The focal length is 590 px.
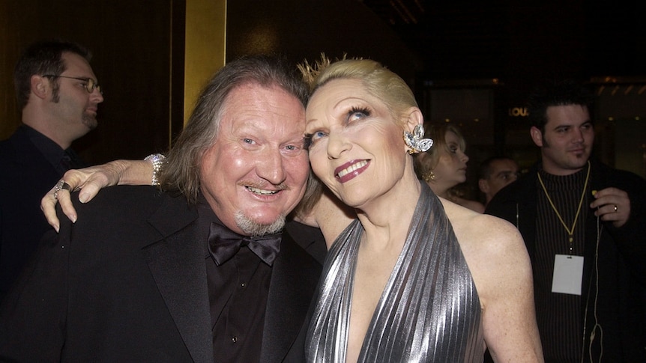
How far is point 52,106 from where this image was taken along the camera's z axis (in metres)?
3.16

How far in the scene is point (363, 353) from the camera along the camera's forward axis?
1.64 meters

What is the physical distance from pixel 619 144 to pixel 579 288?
7.25 m

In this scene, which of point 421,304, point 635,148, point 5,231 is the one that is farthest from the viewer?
point 635,148

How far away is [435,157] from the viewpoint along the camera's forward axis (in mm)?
3795

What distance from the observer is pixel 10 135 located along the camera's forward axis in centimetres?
320

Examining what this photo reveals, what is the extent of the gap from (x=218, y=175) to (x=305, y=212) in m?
0.44

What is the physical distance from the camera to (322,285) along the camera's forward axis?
1879mm

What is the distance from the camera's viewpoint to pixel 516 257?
157 centimetres

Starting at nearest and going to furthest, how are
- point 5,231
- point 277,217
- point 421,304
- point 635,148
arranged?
point 421,304, point 277,217, point 5,231, point 635,148

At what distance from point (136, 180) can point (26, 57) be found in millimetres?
1455

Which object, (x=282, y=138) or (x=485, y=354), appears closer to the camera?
(x=282, y=138)

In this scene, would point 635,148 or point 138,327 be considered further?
point 635,148

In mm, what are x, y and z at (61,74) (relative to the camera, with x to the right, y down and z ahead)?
(-1416, -579, 3211)

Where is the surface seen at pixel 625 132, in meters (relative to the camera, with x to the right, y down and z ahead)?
(4.87, -0.80, 9.55)

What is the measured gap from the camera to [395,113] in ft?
5.70

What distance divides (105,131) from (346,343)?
8.81 ft

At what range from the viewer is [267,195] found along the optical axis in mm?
1893

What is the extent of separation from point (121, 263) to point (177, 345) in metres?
0.30

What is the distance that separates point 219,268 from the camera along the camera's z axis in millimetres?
1913

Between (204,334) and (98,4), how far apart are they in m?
2.57

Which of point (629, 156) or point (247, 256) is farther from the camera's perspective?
point (629, 156)

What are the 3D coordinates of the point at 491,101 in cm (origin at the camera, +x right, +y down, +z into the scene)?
(305, -145, 1077)
